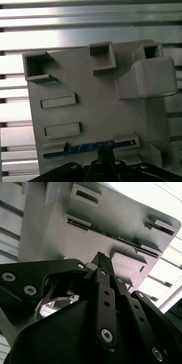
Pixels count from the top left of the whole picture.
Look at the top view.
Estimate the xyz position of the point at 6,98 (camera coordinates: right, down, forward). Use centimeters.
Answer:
(-14.0, 1.3, 25.2)

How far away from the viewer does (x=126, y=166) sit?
10.6 cm

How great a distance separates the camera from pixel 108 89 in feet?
0.796

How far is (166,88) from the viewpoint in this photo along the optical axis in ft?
0.342

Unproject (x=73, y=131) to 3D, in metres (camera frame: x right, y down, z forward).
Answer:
(-0.027, 0.062, 0.230)

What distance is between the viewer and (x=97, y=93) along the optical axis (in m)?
0.242

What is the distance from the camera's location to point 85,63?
0.802ft

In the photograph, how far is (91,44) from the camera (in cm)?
20.9

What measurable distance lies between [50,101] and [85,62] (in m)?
0.083

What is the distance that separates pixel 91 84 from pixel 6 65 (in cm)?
14.5

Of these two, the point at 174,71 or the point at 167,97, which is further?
the point at 167,97

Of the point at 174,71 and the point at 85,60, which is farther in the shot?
the point at 85,60

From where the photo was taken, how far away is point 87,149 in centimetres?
21.9

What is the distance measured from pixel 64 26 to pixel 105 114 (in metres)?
0.164

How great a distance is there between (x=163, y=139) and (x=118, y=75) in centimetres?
12.8

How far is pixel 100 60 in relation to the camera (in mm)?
244

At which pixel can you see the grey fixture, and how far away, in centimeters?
(99, 109), 24.1 centimeters
